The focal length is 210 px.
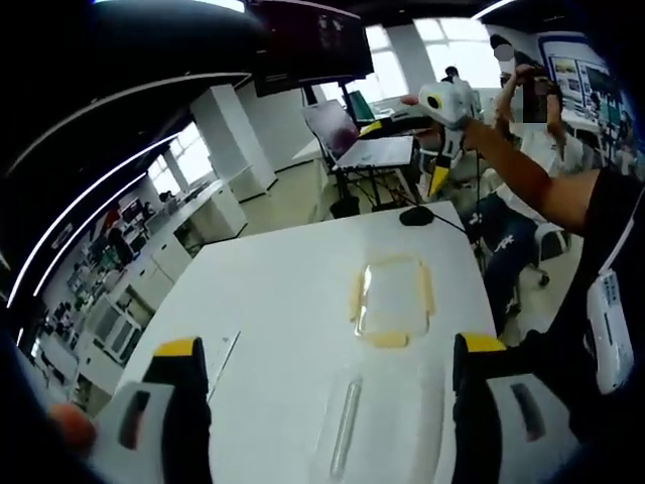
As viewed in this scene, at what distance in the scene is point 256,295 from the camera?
0.571 metres

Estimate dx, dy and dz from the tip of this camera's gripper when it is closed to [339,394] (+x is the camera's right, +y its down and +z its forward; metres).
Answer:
(0.022, 0.209, 0.166)

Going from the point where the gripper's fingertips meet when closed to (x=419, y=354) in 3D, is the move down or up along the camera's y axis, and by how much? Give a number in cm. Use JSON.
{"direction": "down", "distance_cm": 14.1}

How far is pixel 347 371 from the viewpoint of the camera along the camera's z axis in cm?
32.2

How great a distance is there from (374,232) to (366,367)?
38.5 cm

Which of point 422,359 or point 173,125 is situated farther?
point 173,125

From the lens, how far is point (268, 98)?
12.675 feet

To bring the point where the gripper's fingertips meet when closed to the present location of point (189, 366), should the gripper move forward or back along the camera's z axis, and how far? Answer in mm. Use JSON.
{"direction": "back", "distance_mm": 58}

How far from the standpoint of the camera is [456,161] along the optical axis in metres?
0.268

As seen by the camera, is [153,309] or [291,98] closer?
[153,309]

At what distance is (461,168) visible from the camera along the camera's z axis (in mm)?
1409

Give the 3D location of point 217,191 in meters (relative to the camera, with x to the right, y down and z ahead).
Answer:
(-1.562, -0.705, 2.658)

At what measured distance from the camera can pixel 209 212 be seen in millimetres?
2729

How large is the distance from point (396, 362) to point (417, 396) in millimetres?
75

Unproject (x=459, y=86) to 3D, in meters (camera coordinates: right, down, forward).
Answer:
(0.203, -0.239, 0.214)

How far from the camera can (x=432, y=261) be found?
44.1 centimetres

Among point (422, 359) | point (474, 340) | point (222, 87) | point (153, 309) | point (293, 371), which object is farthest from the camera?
point (222, 87)

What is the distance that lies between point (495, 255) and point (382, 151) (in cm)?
61.1

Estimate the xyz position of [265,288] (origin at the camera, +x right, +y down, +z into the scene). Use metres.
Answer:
(-0.179, 0.137, 0.582)

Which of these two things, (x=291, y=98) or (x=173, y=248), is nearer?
(x=173, y=248)

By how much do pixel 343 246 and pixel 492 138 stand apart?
0.470m

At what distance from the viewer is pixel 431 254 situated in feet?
1.506

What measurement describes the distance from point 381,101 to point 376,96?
15.1cm

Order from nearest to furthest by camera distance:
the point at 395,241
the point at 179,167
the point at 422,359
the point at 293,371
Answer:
the point at 422,359
the point at 293,371
the point at 395,241
the point at 179,167

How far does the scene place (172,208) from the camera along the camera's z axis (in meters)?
3.221

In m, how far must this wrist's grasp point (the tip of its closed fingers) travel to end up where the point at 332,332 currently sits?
0.307

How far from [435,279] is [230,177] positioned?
3.448 metres
